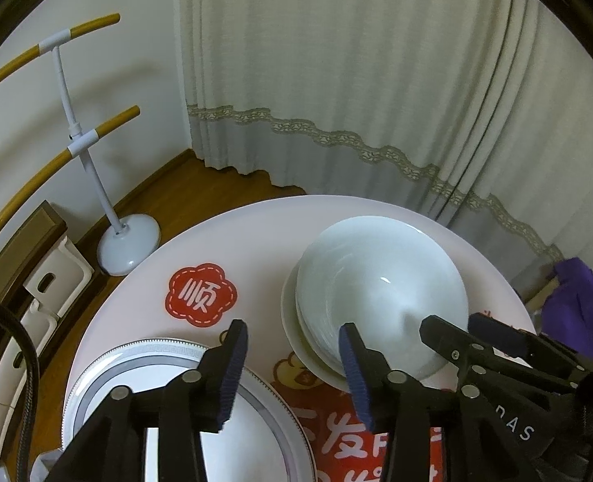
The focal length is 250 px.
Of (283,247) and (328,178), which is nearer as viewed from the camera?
(283,247)

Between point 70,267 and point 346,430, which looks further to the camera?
point 70,267

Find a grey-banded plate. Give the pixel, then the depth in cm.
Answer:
(99,387), 17.0 cm

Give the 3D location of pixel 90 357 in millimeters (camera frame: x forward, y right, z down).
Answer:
(200, -222, 121)

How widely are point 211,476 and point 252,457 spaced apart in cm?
4.4

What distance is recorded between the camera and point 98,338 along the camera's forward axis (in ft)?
0.704

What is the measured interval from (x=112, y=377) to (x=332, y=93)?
105.8 cm

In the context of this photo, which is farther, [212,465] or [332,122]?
[332,122]

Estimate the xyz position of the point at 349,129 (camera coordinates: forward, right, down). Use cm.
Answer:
(100.2, 21.5, -45.9)

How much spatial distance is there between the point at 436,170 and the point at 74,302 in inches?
65.77

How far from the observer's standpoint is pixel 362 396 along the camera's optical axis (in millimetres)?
76

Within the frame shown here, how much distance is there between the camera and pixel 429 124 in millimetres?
793

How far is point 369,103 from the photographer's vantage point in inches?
34.25

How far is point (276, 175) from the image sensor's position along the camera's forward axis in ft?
4.591

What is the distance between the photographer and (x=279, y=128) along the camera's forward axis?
115.4 cm

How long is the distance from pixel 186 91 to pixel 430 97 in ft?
3.735

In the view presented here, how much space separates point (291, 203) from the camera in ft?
1.274

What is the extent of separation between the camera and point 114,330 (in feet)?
0.740
